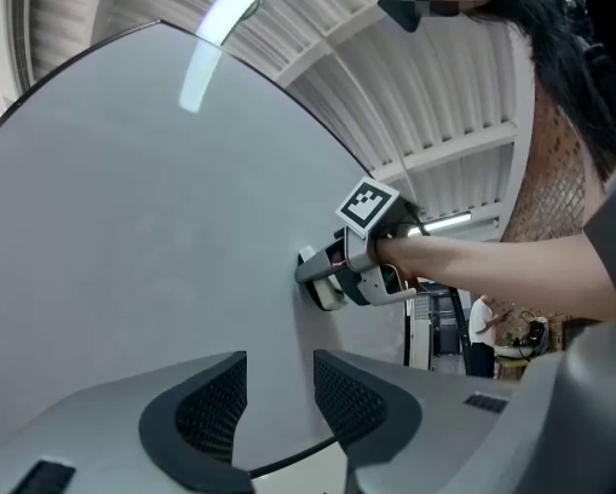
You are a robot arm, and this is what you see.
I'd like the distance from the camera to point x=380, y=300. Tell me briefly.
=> It's roughly 8.5 inches from the lens.
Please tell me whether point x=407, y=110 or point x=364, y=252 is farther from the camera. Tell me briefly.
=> Point x=407, y=110, it's more distant.
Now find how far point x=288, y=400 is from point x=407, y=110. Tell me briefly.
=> roughly 88.4 inches
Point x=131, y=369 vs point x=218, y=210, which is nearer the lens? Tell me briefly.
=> Should be point x=131, y=369.
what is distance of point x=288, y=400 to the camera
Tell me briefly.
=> Roughly 9.3 inches from the viewpoint.
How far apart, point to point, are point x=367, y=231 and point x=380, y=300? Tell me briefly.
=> It's about 3.4 inches.
